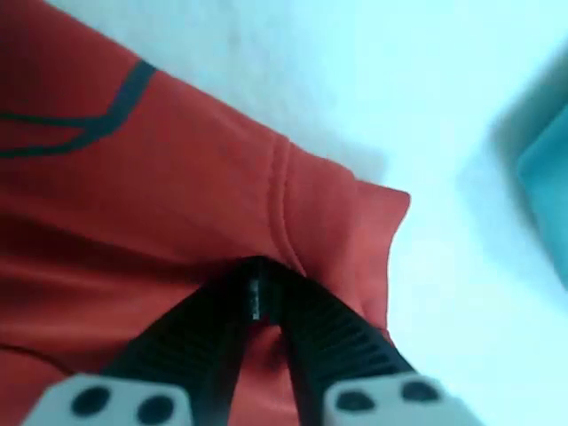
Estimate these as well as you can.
Relative to the camera, is point (445, 374) nearer than point (371, 369)?
nope

Between point (99, 18) and point (114, 156), what's the distance?
I'd say 1.3 in.

How far away does point (34, 244) sit from the point where this was shot?
Looks like 4.4 in.

Is point (86, 298) in front of point (444, 40), as seen from the camera?
nope

Between point (86, 298) and point (34, 244), what's the distance?
About 0.9 in, straight-line.

Along the viewing direction, how far away is point (114, 156)?
Point (114, 156) sits about 4.1 in away.

